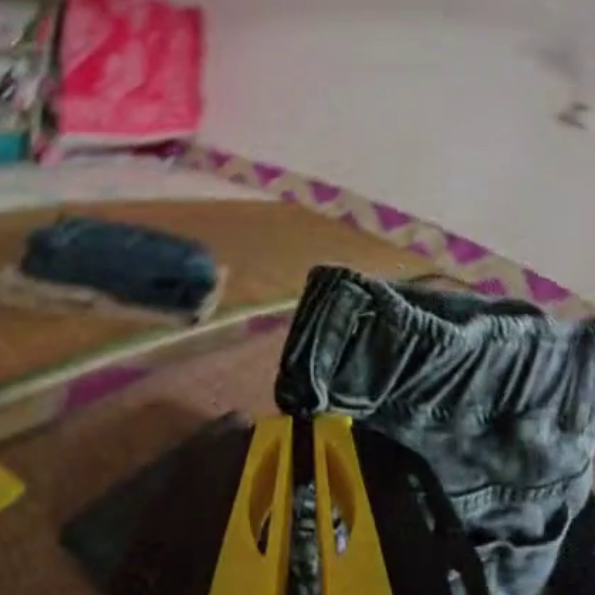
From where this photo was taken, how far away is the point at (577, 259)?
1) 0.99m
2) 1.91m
2) 1.91m
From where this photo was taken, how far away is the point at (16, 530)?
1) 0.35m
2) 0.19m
1) 0.35m
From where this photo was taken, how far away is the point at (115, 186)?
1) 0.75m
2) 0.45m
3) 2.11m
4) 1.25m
3) 2.11m
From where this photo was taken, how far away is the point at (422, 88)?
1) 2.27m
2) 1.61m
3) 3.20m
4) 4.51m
1) 2.27m
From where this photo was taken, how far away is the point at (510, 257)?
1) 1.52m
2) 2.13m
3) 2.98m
2) 2.13m
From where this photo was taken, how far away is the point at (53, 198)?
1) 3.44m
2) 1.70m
2) 1.70m
